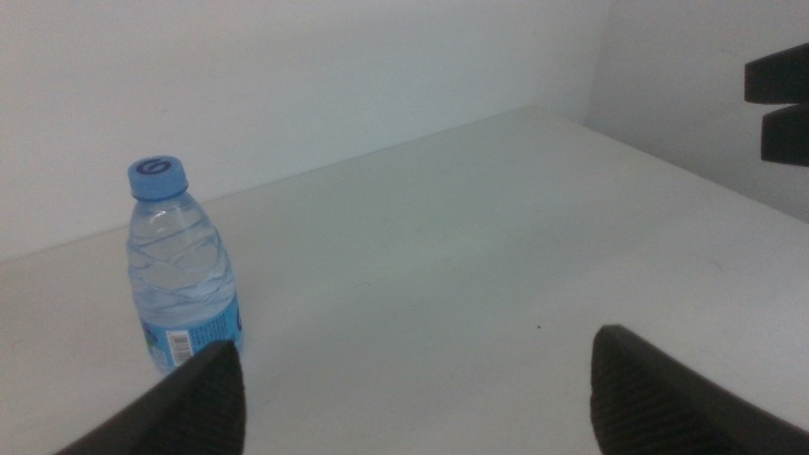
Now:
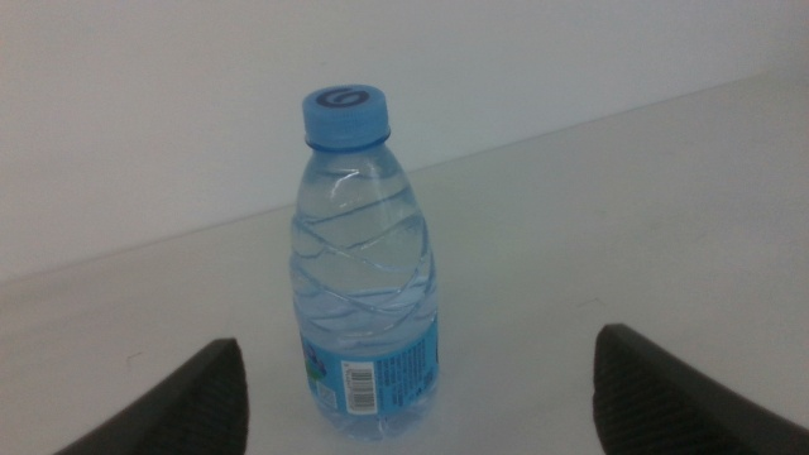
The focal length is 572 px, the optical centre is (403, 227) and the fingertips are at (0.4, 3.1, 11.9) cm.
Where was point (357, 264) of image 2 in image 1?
[173, 270]
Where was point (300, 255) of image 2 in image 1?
[135, 267]
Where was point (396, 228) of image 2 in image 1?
[198, 244]
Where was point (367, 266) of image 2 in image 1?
[180, 270]
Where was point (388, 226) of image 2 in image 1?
[192, 244]
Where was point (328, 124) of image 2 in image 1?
[144, 184]
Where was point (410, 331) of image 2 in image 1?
[213, 309]
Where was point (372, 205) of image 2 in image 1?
[179, 232]
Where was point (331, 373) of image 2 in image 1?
[161, 340]
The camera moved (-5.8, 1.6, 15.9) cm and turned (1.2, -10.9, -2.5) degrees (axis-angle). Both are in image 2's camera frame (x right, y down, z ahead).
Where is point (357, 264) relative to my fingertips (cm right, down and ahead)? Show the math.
In image 1: (173, 270)
Lens distortion: small
With the camera's turn undone = (173, 270) rotated by (-1.2, 10.9, 2.5) degrees = (290, 272)
Shift in x = 290 - 357 = -67 px
Pixels from centre = 290 - 403 = -113 px
Depth = (focal length * move right - pixels from centre * move ahead) / shift = (572 * (-5.8) - (-113) * 15.9) / (-67) = (-3317.6 - (-1796.7)) / (-67) = -1520.9 / (-67) = 22.7 cm
Right of the camera = (x - centre x) * depth / focal length = (357 - 403) * 22.7 / 572 = -1.8 cm
Down from the camera = (y - centre y) * depth / focal length = (264 - 227) * 22.7 / 572 = 1.5 cm
Offset = (right, down, depth) - fingertips = (-1.8, 1.5, 22.7) - (0.4, 3.1, 11.9) = (-2.2, -1.6, 10.8) cm
Between the fingers? no
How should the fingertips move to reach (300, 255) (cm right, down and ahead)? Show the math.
In image 1: (135, 267)
Lens distortion: too large to triangulate
Estimated depth ~ 24.4 cm
Right of the camera = (x - centre x) * depth / focal length = (300 - 403) * 24.4 / 572 = -4.4 cm
Down from the camera = (y - centre y) * depth / focal length = (255 - 227) * 24.4 / 572 = 1.2 cm
Offset = (right, down, depth) - fingertips = (-4.4, 1.2, 24.4) - (0.4, 3.1, 11.9) = (-4.8, -1.9, 12.5) cm
Between the fingers? no
